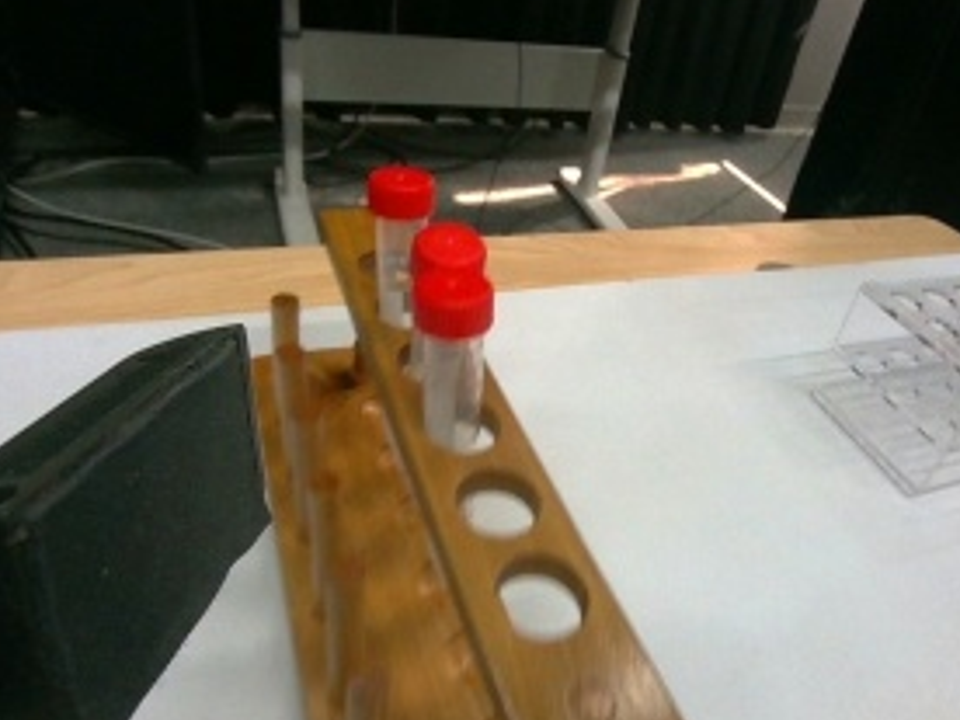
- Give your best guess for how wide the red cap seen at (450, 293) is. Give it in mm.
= 19
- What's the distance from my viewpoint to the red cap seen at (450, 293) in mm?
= 190
